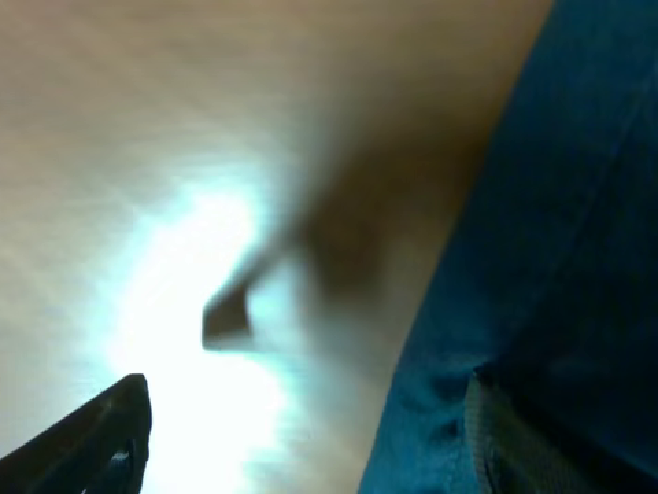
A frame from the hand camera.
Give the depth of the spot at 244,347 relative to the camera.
10.9 centimetres
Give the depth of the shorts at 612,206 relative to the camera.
8.2 centimetres
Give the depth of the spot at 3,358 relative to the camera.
12.5 centimetres
